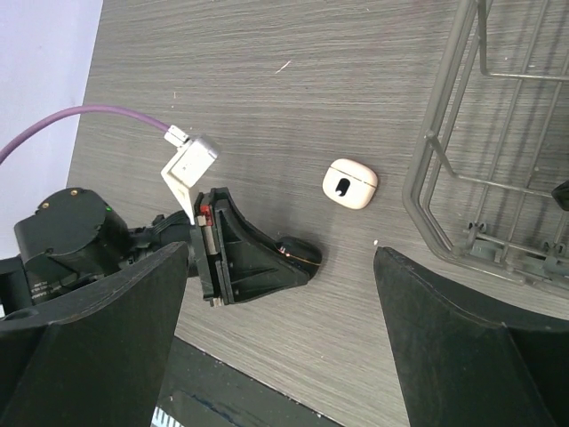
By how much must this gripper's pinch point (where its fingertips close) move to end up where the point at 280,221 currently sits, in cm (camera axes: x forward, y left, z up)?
(25.9, 0.3, 0.8)

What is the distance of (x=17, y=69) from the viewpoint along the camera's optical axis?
1.952 ft

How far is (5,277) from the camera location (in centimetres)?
28.7

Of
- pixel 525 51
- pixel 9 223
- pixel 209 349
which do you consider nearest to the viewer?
pixel 525 51

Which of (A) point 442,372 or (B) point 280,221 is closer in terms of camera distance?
(A) point 442,372

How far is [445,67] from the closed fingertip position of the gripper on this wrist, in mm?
136

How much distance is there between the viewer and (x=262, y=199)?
423mm

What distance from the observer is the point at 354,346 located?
353 millimetres

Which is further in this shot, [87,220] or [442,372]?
[87,220]

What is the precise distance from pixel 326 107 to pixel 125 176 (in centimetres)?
35.0

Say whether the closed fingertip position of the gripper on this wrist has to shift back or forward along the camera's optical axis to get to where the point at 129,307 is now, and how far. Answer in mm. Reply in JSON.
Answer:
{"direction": "back", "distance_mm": 53}

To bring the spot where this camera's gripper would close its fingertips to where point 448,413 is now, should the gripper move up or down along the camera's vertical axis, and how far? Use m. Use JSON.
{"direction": "down", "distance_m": 0.031}

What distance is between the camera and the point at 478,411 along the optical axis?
74 millimetres

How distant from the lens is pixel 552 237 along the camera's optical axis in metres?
0.28

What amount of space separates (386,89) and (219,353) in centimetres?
36.6

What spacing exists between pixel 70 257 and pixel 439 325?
0.872ft

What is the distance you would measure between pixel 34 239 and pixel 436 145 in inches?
11.42

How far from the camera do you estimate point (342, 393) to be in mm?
354

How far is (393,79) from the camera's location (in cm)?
35.7

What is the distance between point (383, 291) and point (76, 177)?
0.65 metres

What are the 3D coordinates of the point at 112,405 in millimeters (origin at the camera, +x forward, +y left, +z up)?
(87, 44, -49)

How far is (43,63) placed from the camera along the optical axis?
624 millimetres

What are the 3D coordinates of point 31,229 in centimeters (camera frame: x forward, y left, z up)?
(26.2, 19.3, -1.3)

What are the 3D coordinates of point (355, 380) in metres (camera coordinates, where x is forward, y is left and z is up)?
(0.349, -0.070, -0.169)

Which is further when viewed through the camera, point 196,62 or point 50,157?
point 50,157

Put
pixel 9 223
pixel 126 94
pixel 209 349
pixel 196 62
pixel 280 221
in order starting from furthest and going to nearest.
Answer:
pixel 9 223
pixel 126 94
pixel 196 62
pixel 209 349
pixel 280 221

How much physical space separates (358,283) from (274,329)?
4.57 inches
